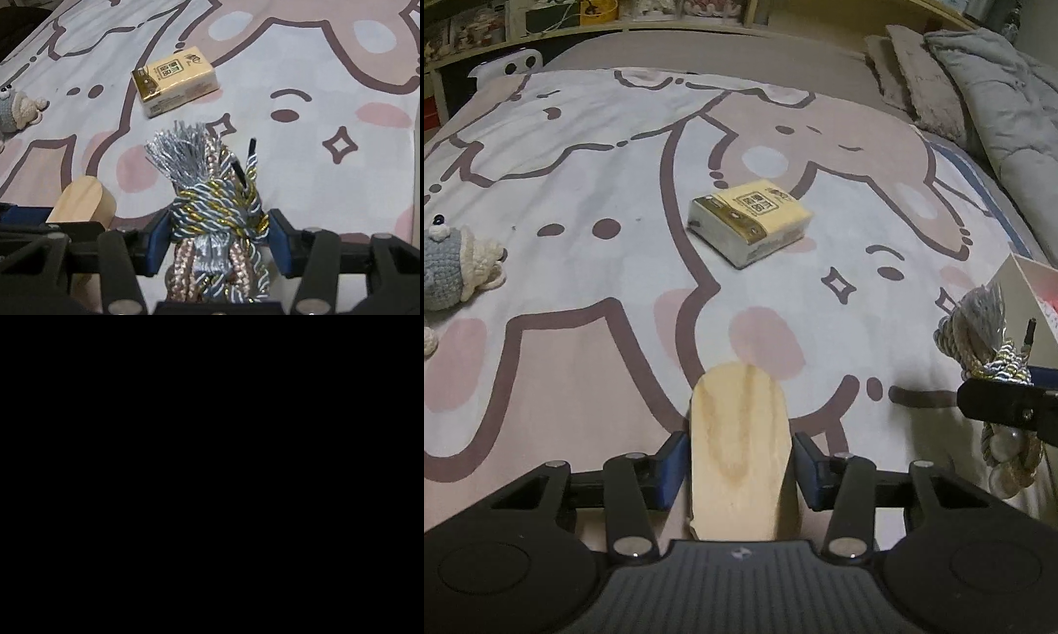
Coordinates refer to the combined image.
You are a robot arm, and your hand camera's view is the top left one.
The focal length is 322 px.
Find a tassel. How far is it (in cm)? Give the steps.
Pixel: (210, 192)
Edge pixels: (170, 217), (262, 204)
Size in pixels = √((262 − 170)² + (217 − 204)²) = 93 px
Physical size ≈ 3.8 cm
Depth = focal length × physical size ÷ size in pixels = 322 × 3.8 ÷ 93 = 13.2 cm
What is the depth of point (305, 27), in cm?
33.7
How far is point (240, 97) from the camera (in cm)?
29.3
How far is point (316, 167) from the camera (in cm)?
22.8
